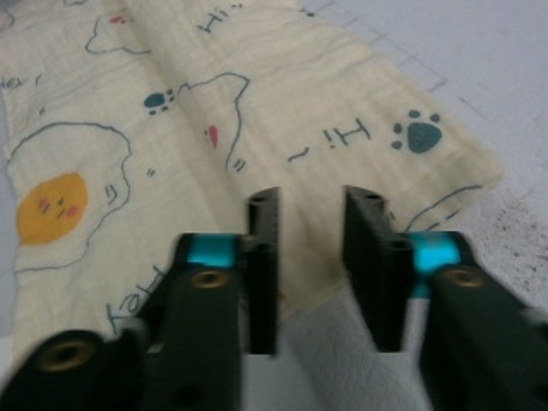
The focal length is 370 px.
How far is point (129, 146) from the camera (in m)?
0.17
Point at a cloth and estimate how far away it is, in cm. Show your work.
Pixel: (189, 103)
Opposite edges: (11, 179), (469, 135)
Apparent size = sqrt((469 - 11)^2 + (179 - 135)^2) = 460 px
True size: about 20.4 cm
Distance from the camera = focal length * true size / apparent size = 370 * 20.4 / 460 = 16.4 cm
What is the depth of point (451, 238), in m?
0.08
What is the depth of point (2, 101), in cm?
21.2
